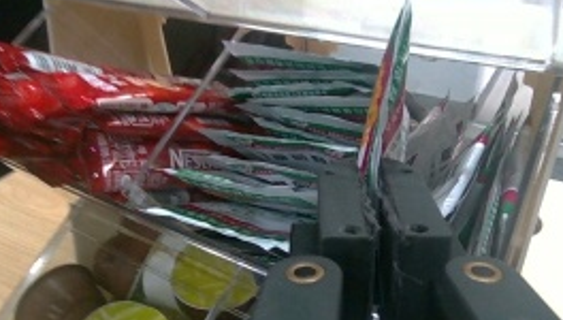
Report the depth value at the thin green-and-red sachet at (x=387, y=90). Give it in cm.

11.8cm.

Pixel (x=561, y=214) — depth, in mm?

435mm.

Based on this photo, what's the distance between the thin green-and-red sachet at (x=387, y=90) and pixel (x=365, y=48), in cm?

6.7cm.

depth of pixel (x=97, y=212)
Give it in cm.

32.0cm.

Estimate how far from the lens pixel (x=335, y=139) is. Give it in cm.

18.6cm.

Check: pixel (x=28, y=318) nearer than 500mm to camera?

Yes.

